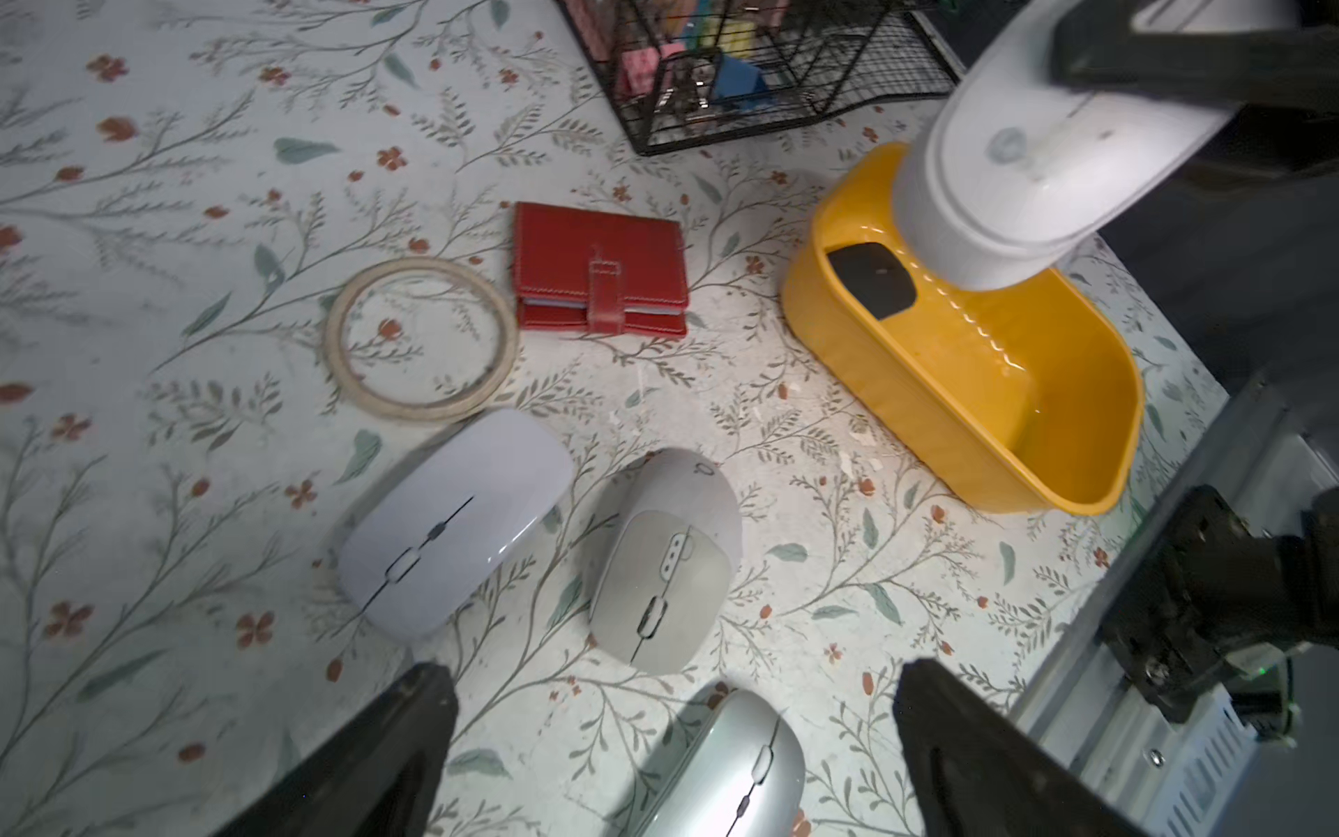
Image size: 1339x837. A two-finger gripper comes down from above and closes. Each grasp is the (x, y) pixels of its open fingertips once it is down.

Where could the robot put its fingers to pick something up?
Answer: [[594, 513], [736, 589]]

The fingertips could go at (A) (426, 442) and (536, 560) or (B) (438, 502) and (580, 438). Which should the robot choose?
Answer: A

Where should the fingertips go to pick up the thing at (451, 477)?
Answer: [[414, 453], [529, 568]]

